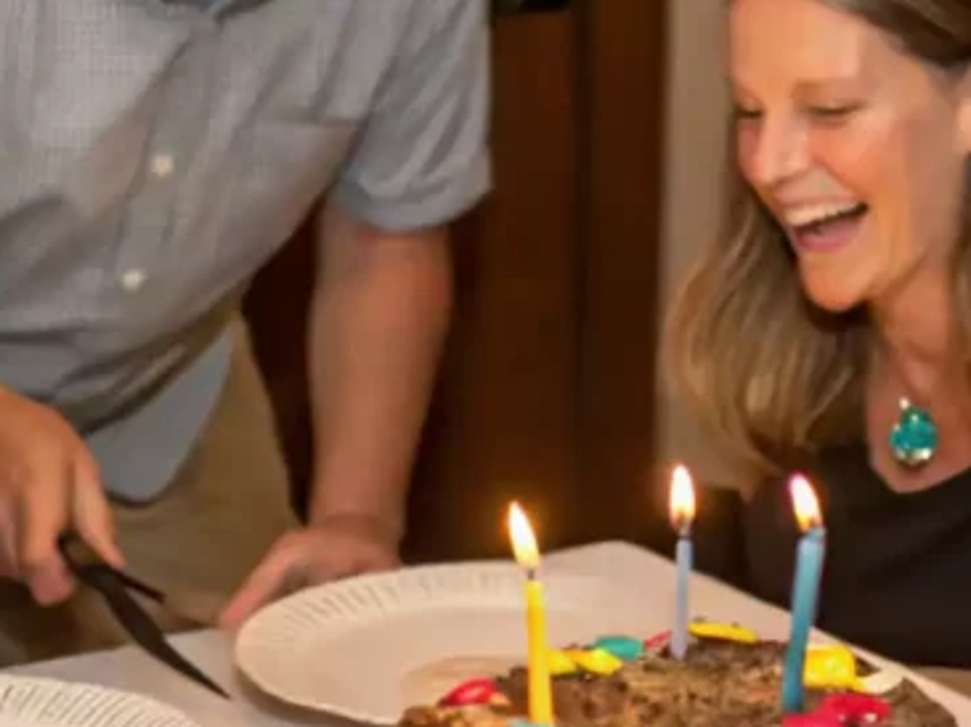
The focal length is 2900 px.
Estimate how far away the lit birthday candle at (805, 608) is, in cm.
132.2
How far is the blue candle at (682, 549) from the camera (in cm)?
141.9
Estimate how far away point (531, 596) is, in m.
1.30
